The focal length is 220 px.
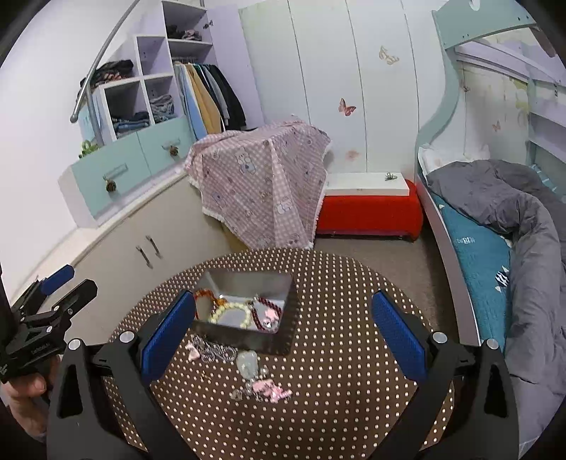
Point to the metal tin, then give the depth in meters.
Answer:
(244, 311), 0.323 meters

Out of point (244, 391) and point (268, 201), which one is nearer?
point (244, 391)

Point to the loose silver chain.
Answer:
(216, 352)

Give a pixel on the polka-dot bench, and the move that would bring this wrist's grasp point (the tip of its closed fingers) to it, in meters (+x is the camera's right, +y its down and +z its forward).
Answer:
[336, 407], offset (0.060, 0.162, 0.051)

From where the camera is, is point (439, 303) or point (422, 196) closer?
point (439, 303)

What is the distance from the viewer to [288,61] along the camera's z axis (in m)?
1.183

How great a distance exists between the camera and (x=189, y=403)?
0.656 ft

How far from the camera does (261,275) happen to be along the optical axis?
12.00 inches

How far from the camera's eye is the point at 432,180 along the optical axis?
40.82 inches

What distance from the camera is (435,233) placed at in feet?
3.128

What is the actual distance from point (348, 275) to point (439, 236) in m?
0.871

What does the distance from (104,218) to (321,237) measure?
1362 mm

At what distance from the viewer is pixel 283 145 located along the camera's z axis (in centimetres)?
96.4

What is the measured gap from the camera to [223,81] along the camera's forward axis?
1.188 m

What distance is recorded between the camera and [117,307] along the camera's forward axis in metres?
0.641

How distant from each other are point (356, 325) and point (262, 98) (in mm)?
1598

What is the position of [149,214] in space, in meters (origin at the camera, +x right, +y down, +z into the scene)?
(-0.566, -0.070, 0.813)

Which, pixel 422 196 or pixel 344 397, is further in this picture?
pixel 422 196

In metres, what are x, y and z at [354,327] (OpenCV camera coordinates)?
(0.098, 0.131, 0.266)

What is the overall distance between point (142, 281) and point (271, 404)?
81.2 centimetres
